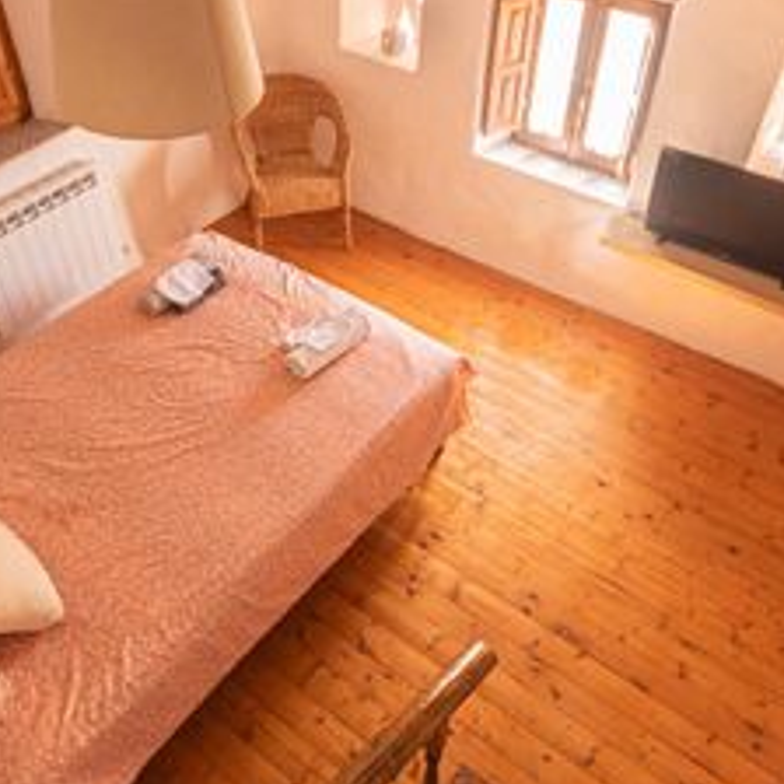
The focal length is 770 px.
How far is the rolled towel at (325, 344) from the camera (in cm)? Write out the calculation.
Edge pixels: (285, 365), (363, 313)
Actual size ≈ 35.4 cm
Apparent size = √((363 − 285)² + (365 − 313)²) = 94 px
Depth = focal length × actual size / apparent size = 770 × 35.4 / 94 = 290.0 cm
